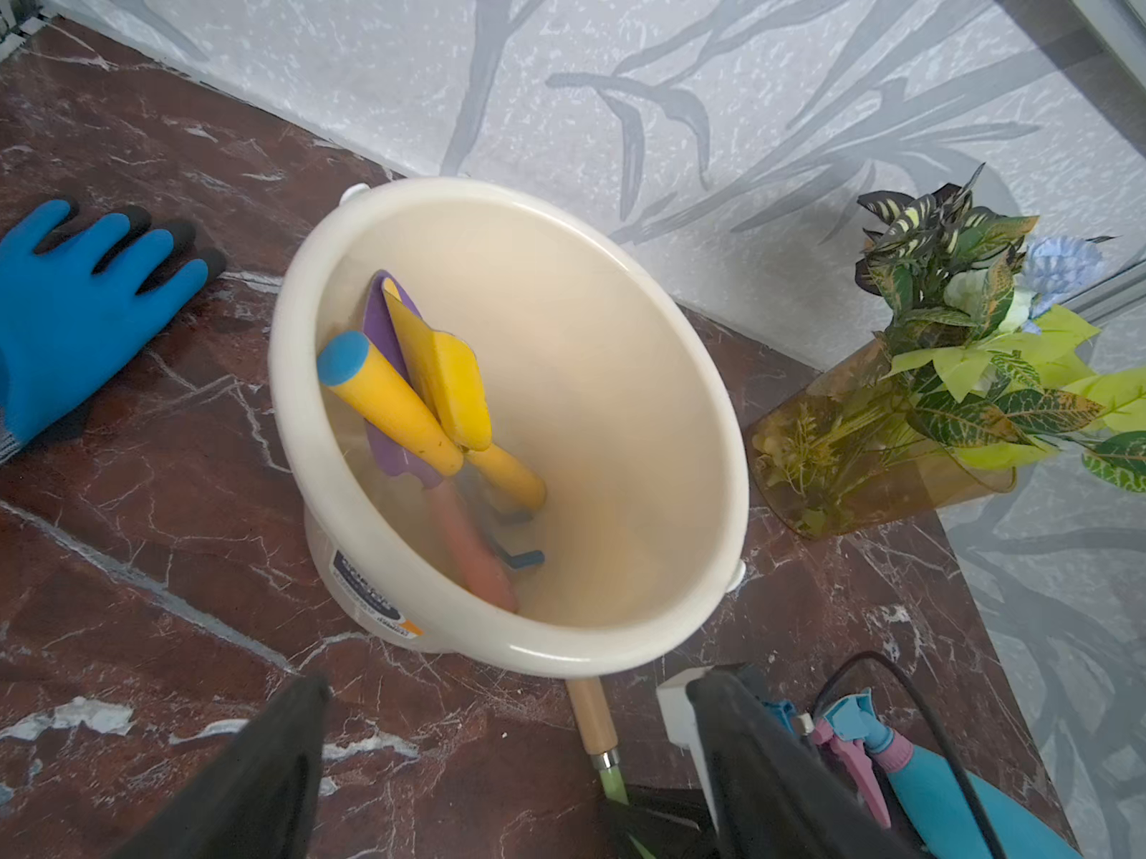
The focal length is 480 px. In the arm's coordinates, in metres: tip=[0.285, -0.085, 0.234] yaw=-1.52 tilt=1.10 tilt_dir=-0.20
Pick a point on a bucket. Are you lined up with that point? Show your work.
Bucket: at (609, 406)
Spot straight below the gripper: (329, 735)
Offset right in the image ≈ 0.123 m
Offset up in the image ≈ 0.168 m
Image right, in the arm's axes = (cos(yaw), sin(yaw)) = (cos(-1.52), sin(-1.52)) = (0.051, -0.999)
Image up, in the arm's axes = (-sin(yaw), cos(yaw)) = (0.999, 0.051)
Move = offset right × image right + offset up × image up = 0.123 × (0.051, -0.999) + 0.168 × (0.999, 0.051) = (0.174, -0.114) m
Target = tip + move = (0.285, -0.085) + (0.174, -0.114) = (0.459, -0.199) m
Distance to move = √(0.174² + (-0.114)²) = 0.208 m
Lined up (within 0.02 m)? 0.208 ≥ 0.02, so no
